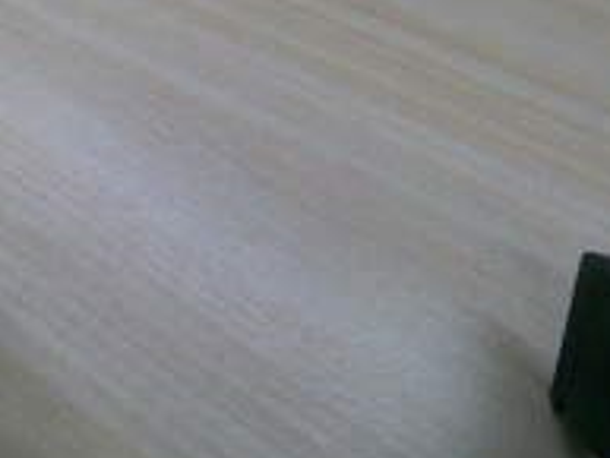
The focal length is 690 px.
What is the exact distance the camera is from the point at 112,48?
0.12m

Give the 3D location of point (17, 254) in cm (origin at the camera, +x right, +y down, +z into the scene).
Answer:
(-4.4, 0.4, 10.0)

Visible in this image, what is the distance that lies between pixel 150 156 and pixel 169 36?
0.087 feet

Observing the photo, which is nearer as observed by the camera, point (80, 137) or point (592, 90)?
point (80, 137)

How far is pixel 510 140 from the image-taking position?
0.13 meters

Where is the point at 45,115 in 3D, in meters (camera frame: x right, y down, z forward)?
(-0.044, -0.020, 0.112)

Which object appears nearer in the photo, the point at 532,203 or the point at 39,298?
the point at 39,298

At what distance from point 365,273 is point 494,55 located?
52 millimetres

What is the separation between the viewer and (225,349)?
0.330ft

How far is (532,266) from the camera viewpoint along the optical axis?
4.57 inches

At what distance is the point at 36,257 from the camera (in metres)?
0.10

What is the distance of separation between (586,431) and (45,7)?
0.11 metres

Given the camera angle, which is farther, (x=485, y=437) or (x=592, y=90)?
(x=592, y=90)

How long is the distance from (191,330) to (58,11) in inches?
2.65

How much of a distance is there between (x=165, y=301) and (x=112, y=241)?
0.01 metres

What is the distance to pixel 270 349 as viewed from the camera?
10.2 centimetres

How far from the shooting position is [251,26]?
129 millimetres

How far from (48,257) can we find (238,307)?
0.03 m

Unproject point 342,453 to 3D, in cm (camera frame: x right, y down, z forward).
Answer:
(0.5, 3.1, 9.7)

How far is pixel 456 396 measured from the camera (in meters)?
0.10

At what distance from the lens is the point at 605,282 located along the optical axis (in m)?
0.08
